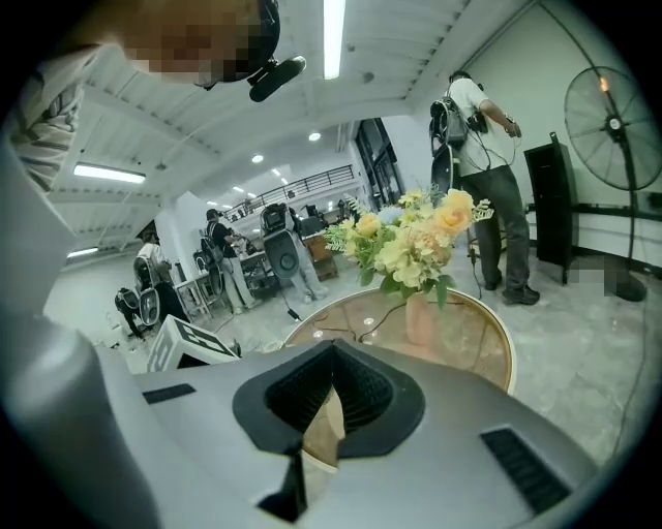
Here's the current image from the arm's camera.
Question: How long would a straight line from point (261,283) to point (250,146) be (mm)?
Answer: Around 2489 millimeters, point to point.

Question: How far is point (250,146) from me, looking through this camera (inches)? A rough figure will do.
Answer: Close to 85 inches.

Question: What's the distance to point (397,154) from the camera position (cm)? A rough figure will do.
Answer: Around 332 centimeters.

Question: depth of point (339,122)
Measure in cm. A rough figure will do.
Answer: Its depth is about 220 centimeters.

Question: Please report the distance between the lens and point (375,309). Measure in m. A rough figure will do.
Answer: It's 0.63 meters away.

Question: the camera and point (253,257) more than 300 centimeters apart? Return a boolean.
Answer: false

